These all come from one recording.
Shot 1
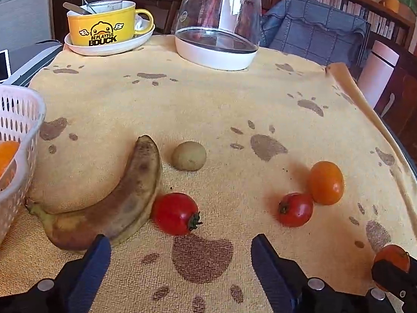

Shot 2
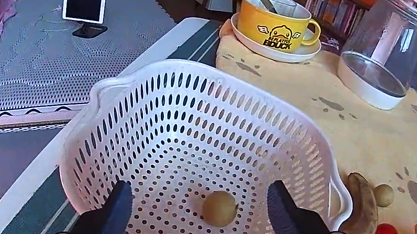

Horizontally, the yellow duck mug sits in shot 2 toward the right.
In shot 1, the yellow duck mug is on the left.
